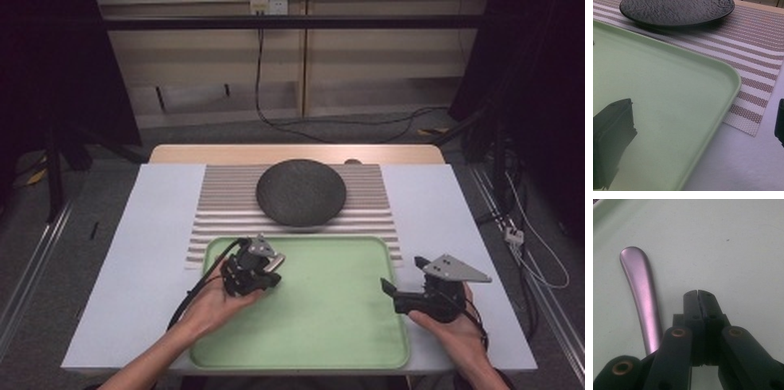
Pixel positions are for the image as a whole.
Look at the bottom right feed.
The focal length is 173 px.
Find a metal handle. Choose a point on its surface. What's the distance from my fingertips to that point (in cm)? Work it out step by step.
Where the fingertips would meet: at (695, 305), depth ≈ 11.4 cm
Metal handle: at (642, 298), depth ≈ 11.4 cm
Forward = object depth - fingertip depth = 11.4 - 11.4 = 0.0 cm
Right of the fingertips ≈ -3.5 cm
Down from the fingertips ≈ -0.5 cm
Total distance = √(forward² + right² + down²) = √(0.0² + (-3.5)² + (-0.5)²) = 3.5 cm
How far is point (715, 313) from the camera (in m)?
0.079
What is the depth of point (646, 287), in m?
0.116
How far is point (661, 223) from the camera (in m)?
0.136
